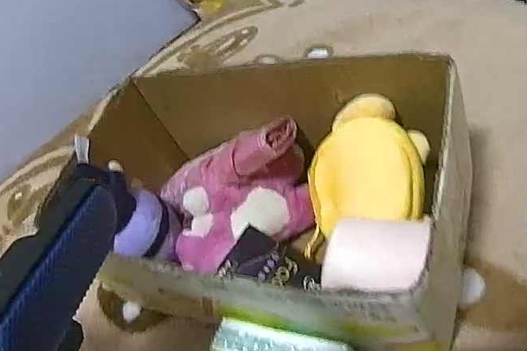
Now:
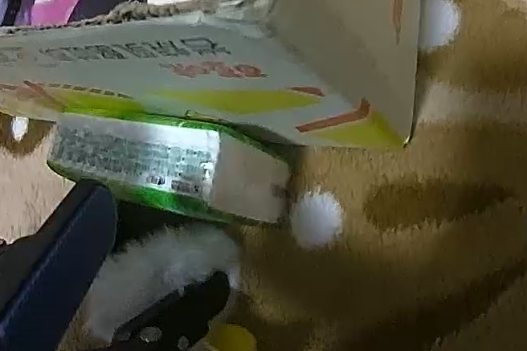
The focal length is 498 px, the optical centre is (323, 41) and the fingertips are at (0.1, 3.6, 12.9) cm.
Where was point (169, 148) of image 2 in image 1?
out of view
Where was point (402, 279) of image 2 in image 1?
out of view
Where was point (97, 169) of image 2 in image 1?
out of view
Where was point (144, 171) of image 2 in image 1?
out of view
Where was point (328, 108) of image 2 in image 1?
[413, 338]
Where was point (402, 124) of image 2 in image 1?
[445, 347]
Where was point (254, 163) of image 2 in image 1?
out of view
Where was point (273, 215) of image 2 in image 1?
out of view
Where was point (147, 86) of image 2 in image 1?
[313, 317]
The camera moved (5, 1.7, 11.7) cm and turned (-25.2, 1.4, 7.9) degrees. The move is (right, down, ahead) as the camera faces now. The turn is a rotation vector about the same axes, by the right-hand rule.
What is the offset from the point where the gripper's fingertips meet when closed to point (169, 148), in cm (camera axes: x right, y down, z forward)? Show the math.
Match in image 1: out of view, so can't triangulate
Depth ≈ 14.3 cm
Right of the camera ≈ -4.7 cm
Down from the camera ≈ 3.2 cm
From the fingertips = (right, down, depth) − fingertips = (-4.7, 3.2, 14.3) − (0.1, 3.6, 12.9) = (-4.8, -0.4, 1.4) cm
Would closing now pinch that exact spot? maybe
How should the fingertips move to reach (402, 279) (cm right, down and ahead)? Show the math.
Match in image 1: out of view, so can't triangulate
Depth ≈ 15.1 cm
Right of the camera ≈ 2.6 cm
Down from the camera ≈ 8.0 cm
From the fingertips = (right, down, depth) − fingertips = (2.6, 8.0, 15.1) − (0.1, 3.6, 12.9) = (2.5, 4.4, 2.2) cm
Would closing now pinch that exact spot? no
